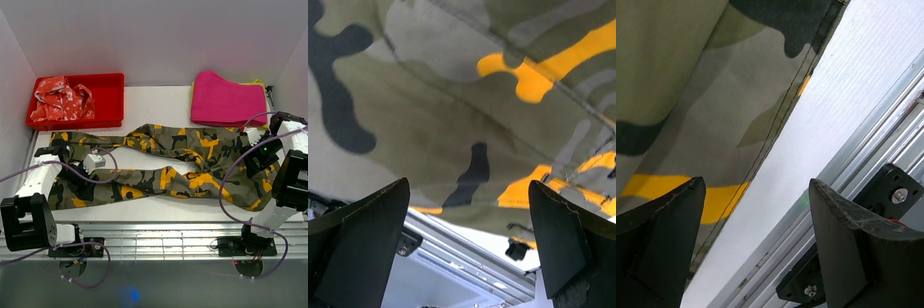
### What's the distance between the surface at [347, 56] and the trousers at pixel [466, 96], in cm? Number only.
7.9

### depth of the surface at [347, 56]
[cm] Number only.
16.4

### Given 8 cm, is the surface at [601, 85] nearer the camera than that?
No

